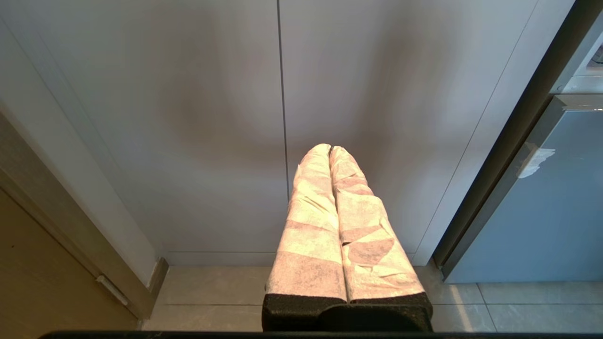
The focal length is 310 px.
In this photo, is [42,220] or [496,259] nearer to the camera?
[42,220]

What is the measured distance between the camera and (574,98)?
25.26 inches

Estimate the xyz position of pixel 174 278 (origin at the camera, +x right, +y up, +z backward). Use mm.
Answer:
(-506, -441, -1234)

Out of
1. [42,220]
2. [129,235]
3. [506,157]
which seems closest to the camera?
[42,220]

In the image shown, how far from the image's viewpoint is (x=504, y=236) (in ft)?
3.063

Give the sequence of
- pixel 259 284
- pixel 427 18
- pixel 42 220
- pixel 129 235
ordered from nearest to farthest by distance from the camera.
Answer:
pixel 427 18 → pixel 42 220 → pixel 129 235 → pixel 259 284

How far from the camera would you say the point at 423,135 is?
0.762 metres

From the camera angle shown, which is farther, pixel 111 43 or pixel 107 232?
pixel 107 232

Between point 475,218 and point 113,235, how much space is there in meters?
1.087

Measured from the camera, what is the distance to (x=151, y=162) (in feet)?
2.718

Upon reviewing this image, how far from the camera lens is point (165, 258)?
121.5 centimetres

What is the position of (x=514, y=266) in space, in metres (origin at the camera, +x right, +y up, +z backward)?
(0.748, -0.340, -1.067)

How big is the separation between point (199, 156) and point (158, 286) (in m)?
0.681

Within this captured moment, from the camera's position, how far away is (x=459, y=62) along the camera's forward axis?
2.055 ft

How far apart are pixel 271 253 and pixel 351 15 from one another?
0.860 meters

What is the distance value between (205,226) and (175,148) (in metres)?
0.358

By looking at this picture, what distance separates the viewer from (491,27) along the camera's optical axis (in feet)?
1.898

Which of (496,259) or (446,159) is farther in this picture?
(496,259)

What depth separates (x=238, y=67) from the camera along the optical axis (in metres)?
0.634

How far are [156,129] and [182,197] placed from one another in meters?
0.263

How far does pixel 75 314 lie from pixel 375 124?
35.44 inches

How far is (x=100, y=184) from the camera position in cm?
84.0

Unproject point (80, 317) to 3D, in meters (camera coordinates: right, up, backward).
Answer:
(-0.577, -0.390, -0.804)
